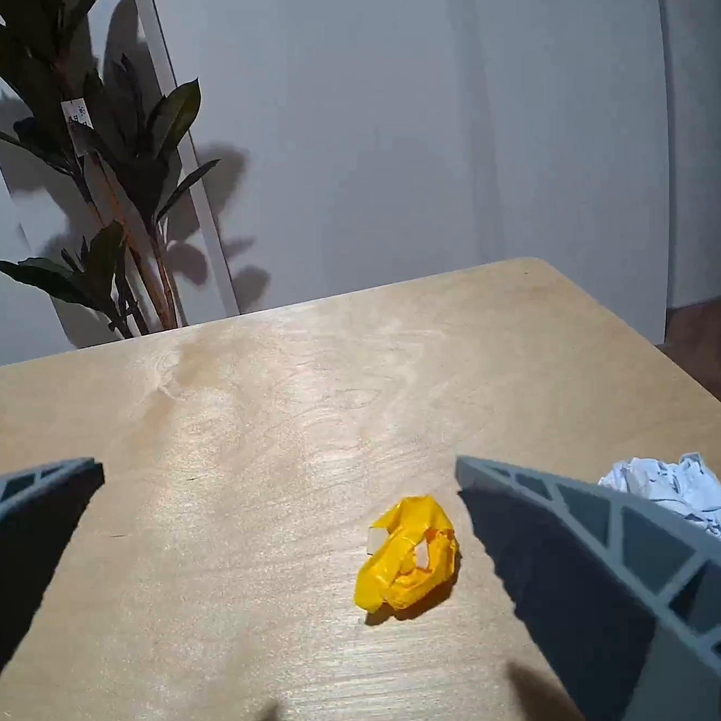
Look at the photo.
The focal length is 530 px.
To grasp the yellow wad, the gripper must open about 4 cm.
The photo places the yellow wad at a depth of 19 cm.
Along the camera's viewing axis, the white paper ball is 19 cm out.
